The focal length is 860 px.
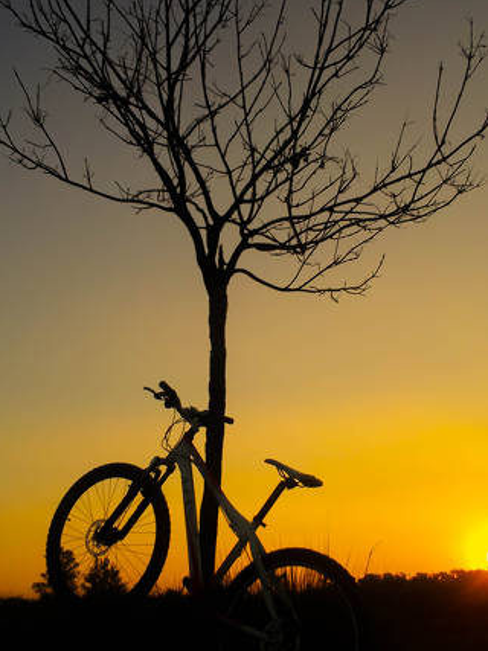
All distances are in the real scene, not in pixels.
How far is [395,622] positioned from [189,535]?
240 cm

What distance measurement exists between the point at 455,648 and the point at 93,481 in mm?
3143

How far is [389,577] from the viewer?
9.47 meters

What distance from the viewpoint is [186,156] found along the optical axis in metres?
8.59

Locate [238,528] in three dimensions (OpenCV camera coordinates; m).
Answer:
(-0.04, 1.33, 5.74)

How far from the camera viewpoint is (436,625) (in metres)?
7.46

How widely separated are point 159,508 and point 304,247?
128 inches

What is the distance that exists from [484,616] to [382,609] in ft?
2.91

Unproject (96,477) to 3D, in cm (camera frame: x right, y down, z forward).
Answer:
(-116, 120, 685)

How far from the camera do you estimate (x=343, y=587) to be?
543 cm

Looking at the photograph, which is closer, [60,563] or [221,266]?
[60,563]

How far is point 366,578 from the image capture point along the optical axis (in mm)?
9328

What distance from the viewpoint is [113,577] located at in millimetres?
6769

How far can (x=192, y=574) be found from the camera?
239 inches

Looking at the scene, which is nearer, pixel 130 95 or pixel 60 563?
pixel 60 563

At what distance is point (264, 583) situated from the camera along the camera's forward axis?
554 cm

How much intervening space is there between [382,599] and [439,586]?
791mm

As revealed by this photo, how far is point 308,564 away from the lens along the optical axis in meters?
5.54

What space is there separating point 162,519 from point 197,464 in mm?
614

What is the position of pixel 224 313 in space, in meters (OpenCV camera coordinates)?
(-0.18, -0.12, 8.36)

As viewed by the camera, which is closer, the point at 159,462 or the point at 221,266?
the point at 159,462
